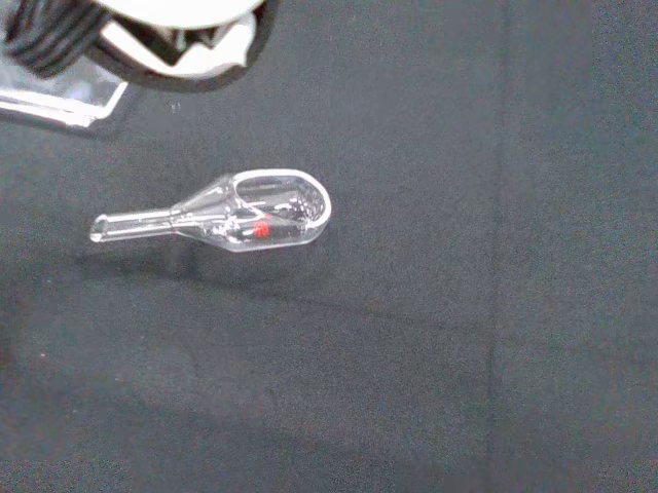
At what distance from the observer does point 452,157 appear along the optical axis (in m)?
0.345

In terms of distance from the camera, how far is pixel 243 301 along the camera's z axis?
28.5 cm

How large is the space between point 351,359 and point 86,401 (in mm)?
109

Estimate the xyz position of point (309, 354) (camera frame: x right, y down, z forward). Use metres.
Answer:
(-0.010, 0.047, 0.273)

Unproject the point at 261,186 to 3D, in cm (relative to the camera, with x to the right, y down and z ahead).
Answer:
(-3.3, -2.9, 29.2)

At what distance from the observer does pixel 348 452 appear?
0.253 metres

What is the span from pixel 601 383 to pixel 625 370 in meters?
0.014

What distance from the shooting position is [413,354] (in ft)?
0.914

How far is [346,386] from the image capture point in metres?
0.267

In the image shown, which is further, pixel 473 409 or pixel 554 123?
pixel 554 123

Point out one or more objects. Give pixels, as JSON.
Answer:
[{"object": "small clear glass scoop", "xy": [243, 215]}]

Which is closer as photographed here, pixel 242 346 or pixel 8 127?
pixel 242 346

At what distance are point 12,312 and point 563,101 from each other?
0.317m

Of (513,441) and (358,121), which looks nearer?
(513,441)

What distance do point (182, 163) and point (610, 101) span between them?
256mm

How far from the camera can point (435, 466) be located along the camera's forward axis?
25.3 cm

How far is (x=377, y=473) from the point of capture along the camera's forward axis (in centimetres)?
24.9

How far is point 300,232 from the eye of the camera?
0.298 metres
